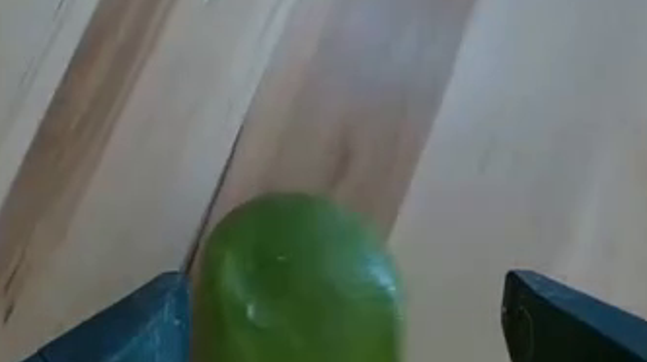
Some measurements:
(1) What forward distance along the gripper's pointing direction separates the fingertips from the green lime at (297, 294)? Tell me briefly.
Solution: Something like 0.2 inches.
(2) Am I to the right of the green lime at (297, 294), meaning I should slide left? (Y/N)
Solution: Y.
